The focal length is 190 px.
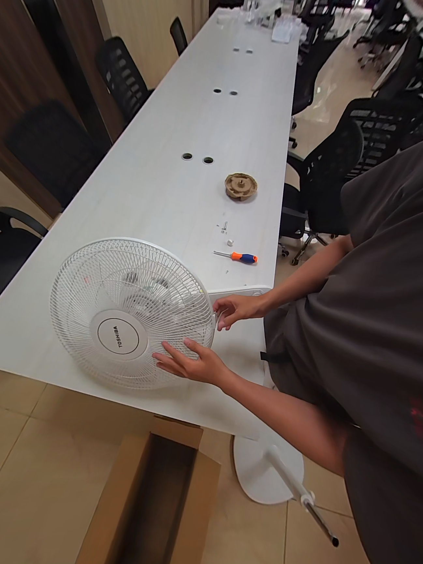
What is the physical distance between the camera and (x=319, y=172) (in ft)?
4.081

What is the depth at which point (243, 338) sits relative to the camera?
2.149ft

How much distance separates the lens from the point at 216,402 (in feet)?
2.013

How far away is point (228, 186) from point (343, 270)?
761mm

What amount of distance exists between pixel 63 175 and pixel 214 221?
80.6 cm

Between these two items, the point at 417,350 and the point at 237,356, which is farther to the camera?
the point at 237,356

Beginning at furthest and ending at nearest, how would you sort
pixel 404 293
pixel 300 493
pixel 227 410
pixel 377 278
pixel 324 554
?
pixel 324 554 → pixel 300 493 → pixel 227 410 → pixel 377 278 → pixel 404 293

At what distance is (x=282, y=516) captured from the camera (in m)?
1.240

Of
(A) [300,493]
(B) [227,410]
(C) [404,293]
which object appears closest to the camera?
(C) [404,293]

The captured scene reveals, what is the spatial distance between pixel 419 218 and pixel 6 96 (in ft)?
6.562

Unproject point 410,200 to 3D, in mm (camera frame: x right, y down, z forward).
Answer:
(236, -96, 222)

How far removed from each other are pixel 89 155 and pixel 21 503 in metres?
1.917

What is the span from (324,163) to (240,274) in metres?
1.021

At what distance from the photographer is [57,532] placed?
3.343ft

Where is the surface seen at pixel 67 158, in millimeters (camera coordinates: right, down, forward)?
(-729, -626, 952)

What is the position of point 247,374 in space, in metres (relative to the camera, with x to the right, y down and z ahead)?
(0.118, 0.302, 0.611)

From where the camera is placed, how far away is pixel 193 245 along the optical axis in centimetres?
78.9

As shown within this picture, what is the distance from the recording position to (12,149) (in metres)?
0.786

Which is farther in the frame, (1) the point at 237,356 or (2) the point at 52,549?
(2) the point at 52,549

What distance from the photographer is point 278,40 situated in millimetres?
1546

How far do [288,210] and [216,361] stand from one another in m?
0.925

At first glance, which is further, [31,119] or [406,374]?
[31,119]

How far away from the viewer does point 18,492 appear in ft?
3.352
